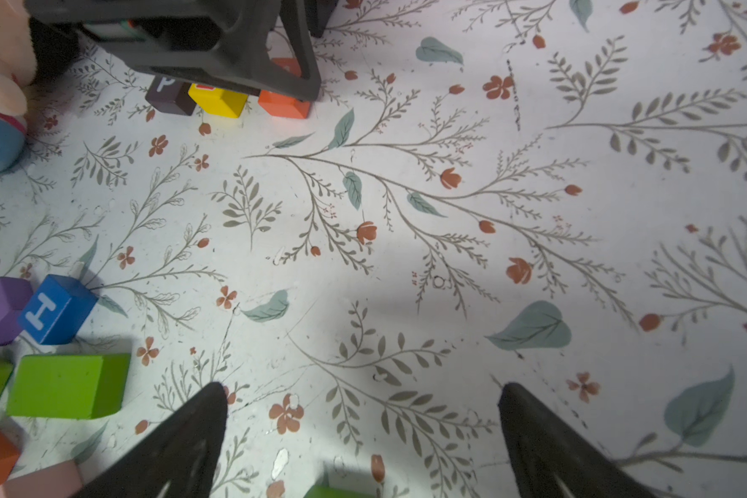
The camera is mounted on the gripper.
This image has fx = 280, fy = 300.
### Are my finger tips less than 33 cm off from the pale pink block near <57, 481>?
yes

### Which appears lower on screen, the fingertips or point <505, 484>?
point <505, 484>

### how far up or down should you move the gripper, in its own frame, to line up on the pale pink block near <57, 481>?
7.8 cm down

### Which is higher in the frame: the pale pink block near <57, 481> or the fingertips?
the fingertips

